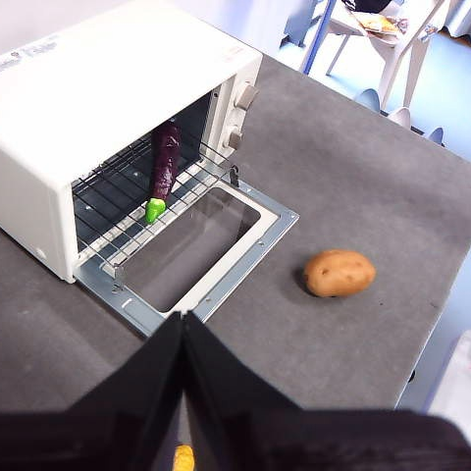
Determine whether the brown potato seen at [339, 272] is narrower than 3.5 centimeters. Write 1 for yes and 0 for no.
0

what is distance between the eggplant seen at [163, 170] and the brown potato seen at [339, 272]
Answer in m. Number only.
0.264

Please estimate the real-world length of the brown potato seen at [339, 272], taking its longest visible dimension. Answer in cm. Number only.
9.4

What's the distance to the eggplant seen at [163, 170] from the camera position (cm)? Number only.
56.8

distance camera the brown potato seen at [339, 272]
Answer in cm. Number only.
58.3

